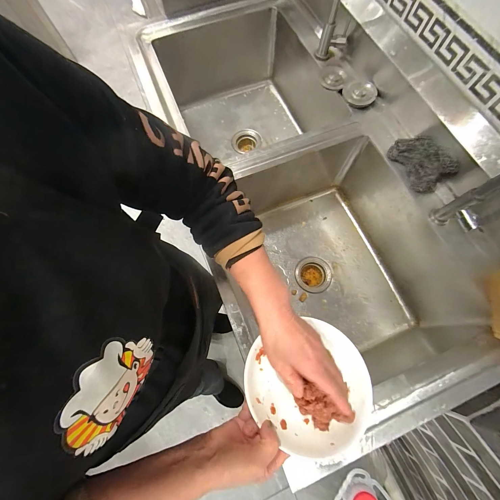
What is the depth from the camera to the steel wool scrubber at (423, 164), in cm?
53.2
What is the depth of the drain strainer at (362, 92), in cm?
61.9
